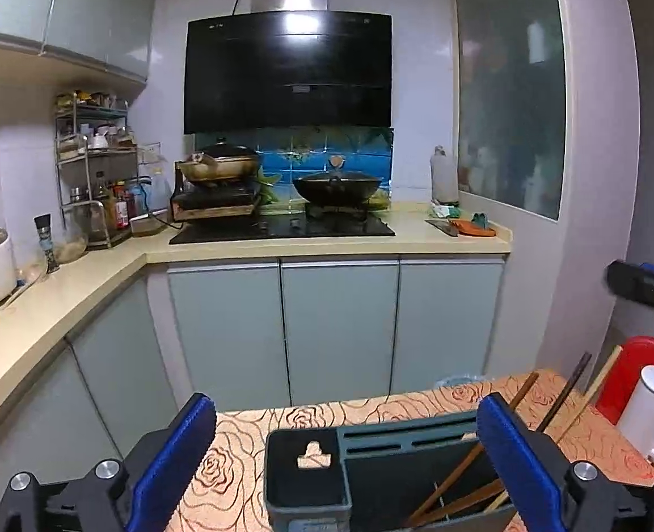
closest between the dark grey plastic utensil holder at [378, 513] and the spot at pixel [282, 381]	the dark grey plastic utensil holder at [378, 513]
the spot at pixel [313, 289] distance from viewpoint	108 centimeters
camera depth of the spot at pixel [578, 235]	78 centimeters
sensor-to-spot at pixel [189, 347] distance	112 centimeters
depth at the spot at pixel [242, 162]	116 centimeters
the spot at pixel [531, 83] camera distance	86 centimeters
the spot at pixel [293, 460] z-depth	26 centimeters
